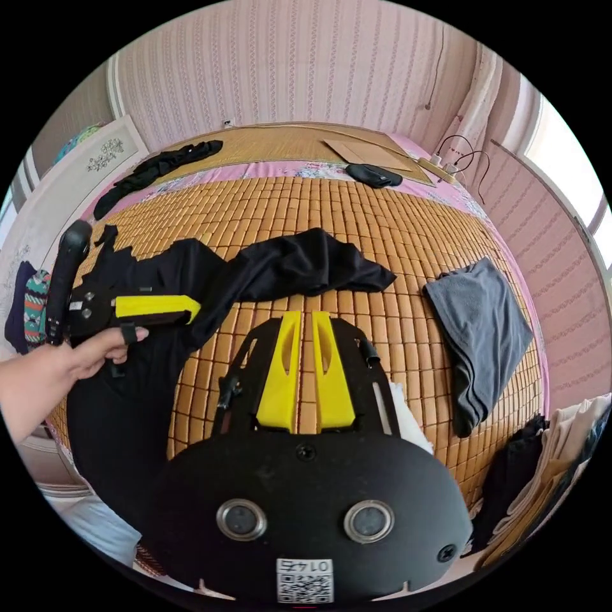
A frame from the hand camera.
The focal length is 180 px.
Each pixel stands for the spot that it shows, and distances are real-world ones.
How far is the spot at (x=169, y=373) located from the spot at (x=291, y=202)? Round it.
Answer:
33 centimeters
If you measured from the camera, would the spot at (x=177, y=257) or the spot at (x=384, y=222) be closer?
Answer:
the spot at (x=177, y=257)
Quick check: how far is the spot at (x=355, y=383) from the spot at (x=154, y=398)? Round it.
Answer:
22 centimeters
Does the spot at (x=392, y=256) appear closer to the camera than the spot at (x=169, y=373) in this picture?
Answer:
no
